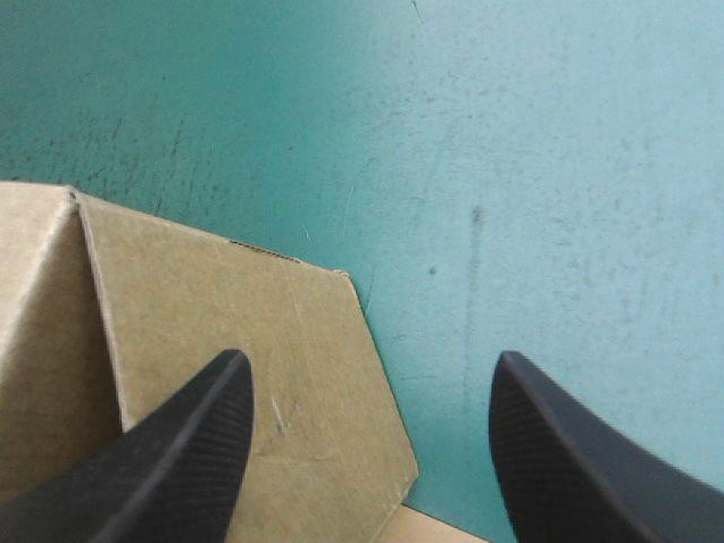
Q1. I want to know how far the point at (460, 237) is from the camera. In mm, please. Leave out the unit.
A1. 284

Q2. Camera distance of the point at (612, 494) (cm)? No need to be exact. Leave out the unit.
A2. 7

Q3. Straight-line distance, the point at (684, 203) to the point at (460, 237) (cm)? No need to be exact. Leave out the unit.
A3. 10

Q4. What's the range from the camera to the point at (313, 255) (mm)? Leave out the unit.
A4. 300

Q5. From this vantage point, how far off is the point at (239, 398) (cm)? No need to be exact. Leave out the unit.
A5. 11

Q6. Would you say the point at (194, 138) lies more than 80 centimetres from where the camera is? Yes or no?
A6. no

